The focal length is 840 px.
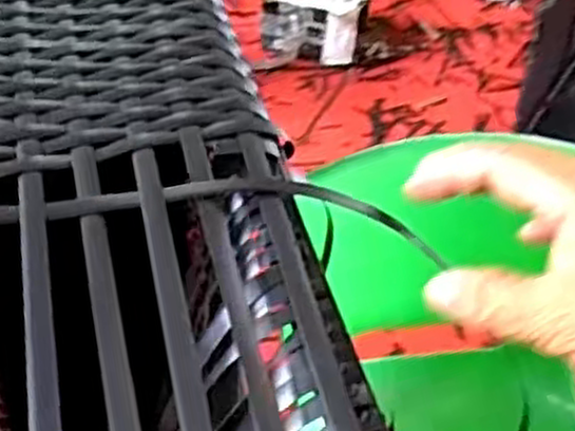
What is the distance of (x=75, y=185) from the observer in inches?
12.91

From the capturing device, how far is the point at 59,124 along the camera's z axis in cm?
35.6

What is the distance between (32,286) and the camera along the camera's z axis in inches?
11.33

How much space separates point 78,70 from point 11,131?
53mm

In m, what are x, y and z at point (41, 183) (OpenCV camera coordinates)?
(-0.096, -0.013, 0.327)

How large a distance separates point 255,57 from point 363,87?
25.1cm

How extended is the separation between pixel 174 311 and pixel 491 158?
13.3 cm

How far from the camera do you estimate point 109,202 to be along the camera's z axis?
0.32 metres

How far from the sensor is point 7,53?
397mm

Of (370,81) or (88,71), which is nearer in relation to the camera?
(88,71)

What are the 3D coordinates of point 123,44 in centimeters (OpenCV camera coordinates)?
(-7.9, -8.2, 40.7)

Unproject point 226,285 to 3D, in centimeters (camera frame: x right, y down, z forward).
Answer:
(-2.1, 2.4, 29.2)

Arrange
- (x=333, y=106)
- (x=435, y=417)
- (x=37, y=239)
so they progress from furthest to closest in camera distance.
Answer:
(x=333, y=106)
(x=435, y=417)
(x=37, y=239)

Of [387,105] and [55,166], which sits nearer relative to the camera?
[55,166]

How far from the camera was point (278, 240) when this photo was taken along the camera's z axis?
31.2 cm

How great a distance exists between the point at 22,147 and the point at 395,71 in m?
1.44

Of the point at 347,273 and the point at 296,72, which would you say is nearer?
the point at 347,273

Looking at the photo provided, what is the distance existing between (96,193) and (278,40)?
145.2 cm

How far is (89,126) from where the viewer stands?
1.167ft

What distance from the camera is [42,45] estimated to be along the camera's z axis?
0.41m

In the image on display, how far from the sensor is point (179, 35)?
1.361 feet

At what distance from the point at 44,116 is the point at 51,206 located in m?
0.06

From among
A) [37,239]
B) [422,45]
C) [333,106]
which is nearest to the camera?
[37,239]
